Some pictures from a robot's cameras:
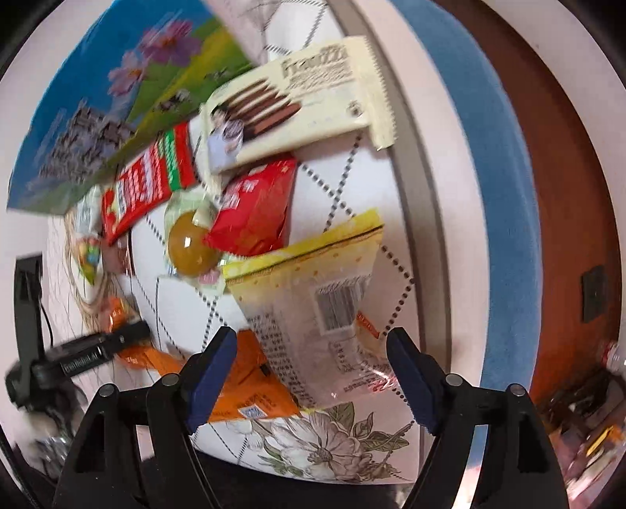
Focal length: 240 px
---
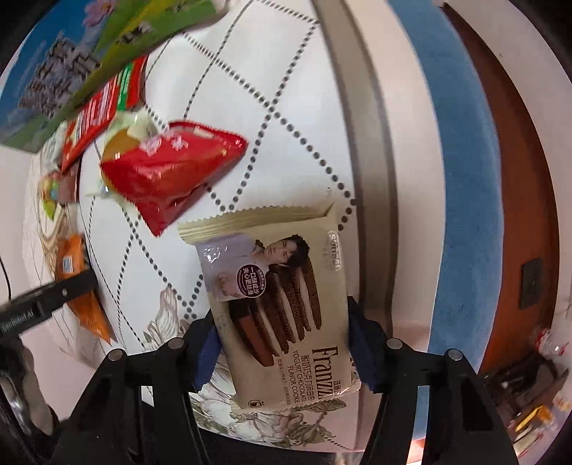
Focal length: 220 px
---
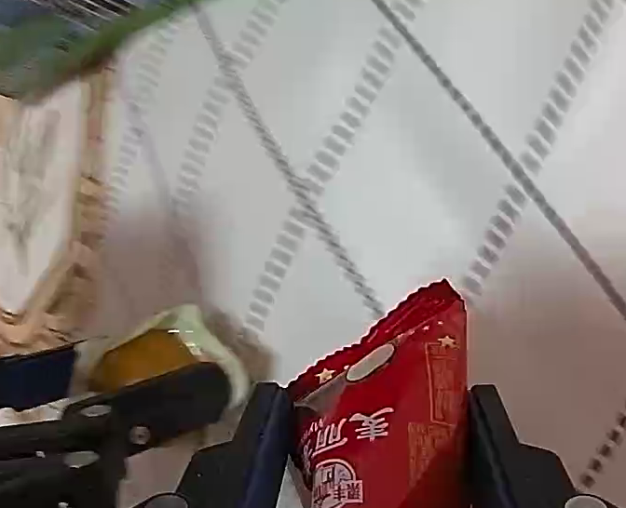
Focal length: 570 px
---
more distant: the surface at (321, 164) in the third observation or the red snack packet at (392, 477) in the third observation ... the surface at (321, 164) in the third observation
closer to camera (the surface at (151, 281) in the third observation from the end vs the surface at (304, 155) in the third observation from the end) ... the surface at (304, 155) in the third observation from the end
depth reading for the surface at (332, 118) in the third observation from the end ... 112 mm
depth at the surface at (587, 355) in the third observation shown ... 141 mm
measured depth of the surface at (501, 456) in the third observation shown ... 88 mm
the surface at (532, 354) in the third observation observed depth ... 150 mm
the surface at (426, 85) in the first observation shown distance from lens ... 105 mm
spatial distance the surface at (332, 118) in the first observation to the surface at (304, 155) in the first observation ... 27 mm
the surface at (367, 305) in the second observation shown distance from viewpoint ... 99 mm
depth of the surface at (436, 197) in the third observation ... 170 mm
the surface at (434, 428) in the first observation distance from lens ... 55 mm
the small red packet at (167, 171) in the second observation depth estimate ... 91 mm
